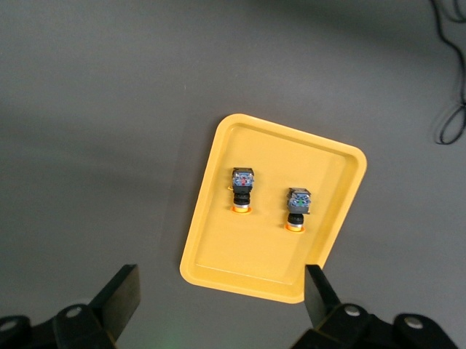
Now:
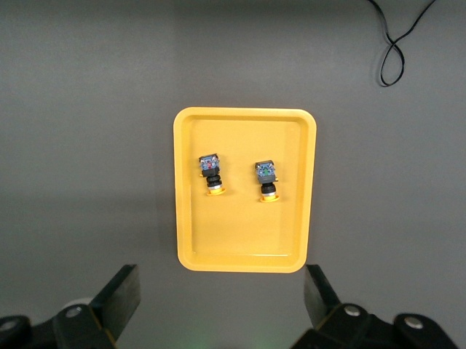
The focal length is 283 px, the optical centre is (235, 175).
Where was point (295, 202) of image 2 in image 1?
[316, 236]
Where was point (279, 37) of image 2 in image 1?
[356, 62]
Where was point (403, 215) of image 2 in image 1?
[410, 268]
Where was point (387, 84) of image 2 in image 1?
[443, 142]
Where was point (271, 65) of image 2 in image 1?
[338, 90]
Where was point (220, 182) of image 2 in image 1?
[248, 202]
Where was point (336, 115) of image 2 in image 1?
[384, 160]
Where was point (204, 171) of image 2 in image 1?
[235, 187]
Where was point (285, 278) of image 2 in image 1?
[282, 306]
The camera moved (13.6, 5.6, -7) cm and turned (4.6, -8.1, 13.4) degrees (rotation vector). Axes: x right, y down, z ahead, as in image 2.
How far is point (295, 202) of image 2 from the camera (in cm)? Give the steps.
In image 1: (316, 236)
Lens distortion: small
With the camera's turn undone = (316, 236) rotated by (-4.6, 8.1, -13.4) degrees = (379, 237)
Shift in x = 379 − 295 = 84 px
Pixels from centre = 379 − 235 = 144 px
Depth = (focal length × move right − pixels from centre × move ahead) ÷ shift = (283 × 13.6 − 144 × (-7)) ÷ 84 = (3848.8 − (-1008)) ÷ 84 = 4856.8 ÷ 84 = 57.8 cm
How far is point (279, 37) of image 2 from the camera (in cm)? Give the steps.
In image 1: (356, 62)
Lens distortion: small
With the camera's turn undone = (356, 62) rotated by (-4.6, 8.1, -13.4) degrees = (372, 51)
Shift in x = 372 − 279 = 93 px
Pixels from centre = 372 − 235 = 137 px
Depth = (focal length × move right − pixels from centre × move ahead) ÷ shift = (283 × 13.6 − 137 × (-7)) ÷ 93 = (3848.8 − (-959)) ÷ 93 = 4807.8 ÷ 93 = 51.7 cm
